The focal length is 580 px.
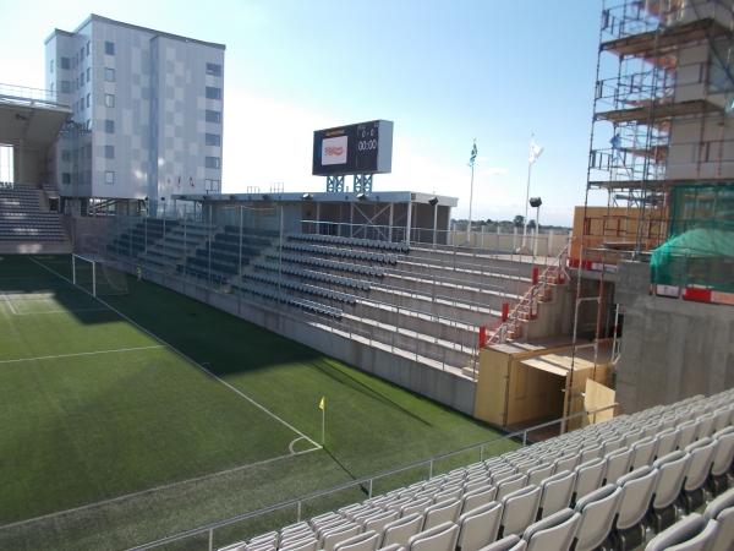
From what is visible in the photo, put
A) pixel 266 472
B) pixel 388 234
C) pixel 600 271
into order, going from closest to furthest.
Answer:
pixel 266 472, pixel 600 271, pixel 388 234

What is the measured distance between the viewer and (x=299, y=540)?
603 cm

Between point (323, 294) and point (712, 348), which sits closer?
point (712, 348)

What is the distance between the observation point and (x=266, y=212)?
35312 millimetres

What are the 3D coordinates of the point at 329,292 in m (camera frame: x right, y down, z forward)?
(-1.52, 0.67, 23.55)

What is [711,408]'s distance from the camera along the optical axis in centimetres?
852

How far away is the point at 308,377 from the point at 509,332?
19.7 feet

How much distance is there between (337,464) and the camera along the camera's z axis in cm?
1141

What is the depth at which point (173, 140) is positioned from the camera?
179ft

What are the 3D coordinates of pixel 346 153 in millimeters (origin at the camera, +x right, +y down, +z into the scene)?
(-1072, -6462, 30609)

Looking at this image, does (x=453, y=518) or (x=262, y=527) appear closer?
(x=453, y=518)

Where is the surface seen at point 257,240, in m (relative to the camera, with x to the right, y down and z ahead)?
(-6.05, -1.93, 31.88)

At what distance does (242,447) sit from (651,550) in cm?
982

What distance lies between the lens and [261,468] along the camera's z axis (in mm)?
11078

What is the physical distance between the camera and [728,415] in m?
7.66

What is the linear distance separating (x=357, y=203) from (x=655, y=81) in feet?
55.1

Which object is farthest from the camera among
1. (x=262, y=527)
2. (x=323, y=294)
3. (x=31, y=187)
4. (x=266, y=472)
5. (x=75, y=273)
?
(x=31, y=187)

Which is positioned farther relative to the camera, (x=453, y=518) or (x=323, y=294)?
(x=323, y=294)

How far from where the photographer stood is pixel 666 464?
5.52 metres

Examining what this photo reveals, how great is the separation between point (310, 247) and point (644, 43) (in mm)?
16826

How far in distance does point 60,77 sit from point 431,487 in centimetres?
5986

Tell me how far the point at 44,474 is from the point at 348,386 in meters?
8.10

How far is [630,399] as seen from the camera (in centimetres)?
1230
